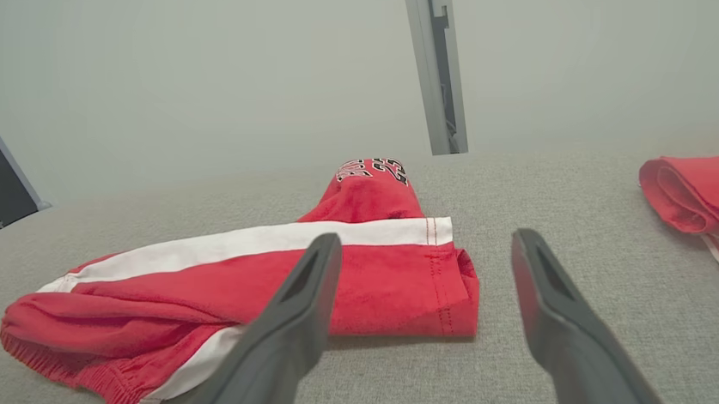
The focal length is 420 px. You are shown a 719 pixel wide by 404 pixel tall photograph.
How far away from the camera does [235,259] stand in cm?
27.9

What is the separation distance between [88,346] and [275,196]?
0.233 meters

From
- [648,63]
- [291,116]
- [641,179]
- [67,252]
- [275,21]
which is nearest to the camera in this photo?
[641,179]

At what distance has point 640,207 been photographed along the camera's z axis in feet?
0.960

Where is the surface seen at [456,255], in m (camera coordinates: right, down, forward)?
(0.060, 0.033, 0.258)

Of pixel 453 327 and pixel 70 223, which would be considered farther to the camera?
pixel 70 223

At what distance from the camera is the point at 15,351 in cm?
28.1

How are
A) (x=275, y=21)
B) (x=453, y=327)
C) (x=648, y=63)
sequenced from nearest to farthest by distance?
(x=453, y=327)
(x=648, y=63)
(x=275, y=21)

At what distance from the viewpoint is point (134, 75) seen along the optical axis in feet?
2.861

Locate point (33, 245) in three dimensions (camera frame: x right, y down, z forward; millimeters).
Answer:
(-355, 48, 509)

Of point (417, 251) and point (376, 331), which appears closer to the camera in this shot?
point (376, 331)

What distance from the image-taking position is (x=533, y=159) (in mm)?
414

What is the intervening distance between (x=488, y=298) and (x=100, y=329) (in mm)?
224

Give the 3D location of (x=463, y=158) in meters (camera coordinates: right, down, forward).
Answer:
(0.114, -0.048, 0.458)

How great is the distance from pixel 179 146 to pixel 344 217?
740mm

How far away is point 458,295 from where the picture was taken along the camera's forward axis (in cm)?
22.4

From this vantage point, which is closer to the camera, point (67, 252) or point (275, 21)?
point (67, 252)

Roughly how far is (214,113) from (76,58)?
0.281 meters

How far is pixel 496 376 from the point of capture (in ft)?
0.671

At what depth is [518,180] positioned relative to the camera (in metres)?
0.374

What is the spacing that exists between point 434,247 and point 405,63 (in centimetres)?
53.9

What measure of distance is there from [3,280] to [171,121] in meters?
0.523

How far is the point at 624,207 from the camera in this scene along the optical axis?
0.975 ft
